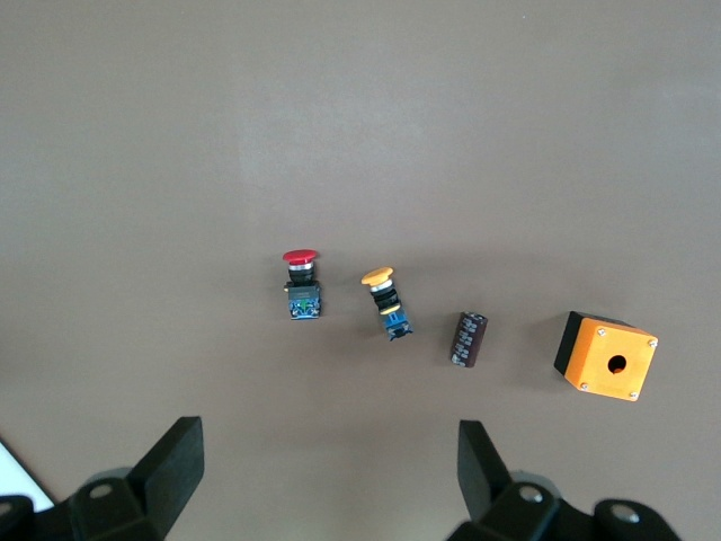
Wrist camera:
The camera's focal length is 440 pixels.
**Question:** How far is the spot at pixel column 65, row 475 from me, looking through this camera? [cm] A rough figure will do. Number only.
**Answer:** 58

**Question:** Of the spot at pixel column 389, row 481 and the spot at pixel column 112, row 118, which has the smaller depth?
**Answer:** spot at pixel column 112, row 118

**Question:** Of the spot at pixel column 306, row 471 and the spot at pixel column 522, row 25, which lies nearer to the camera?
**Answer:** spot at pixel column 522, row 25

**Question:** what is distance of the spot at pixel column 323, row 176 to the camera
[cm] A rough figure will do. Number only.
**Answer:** 50

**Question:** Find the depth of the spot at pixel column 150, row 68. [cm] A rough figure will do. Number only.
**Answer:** 48

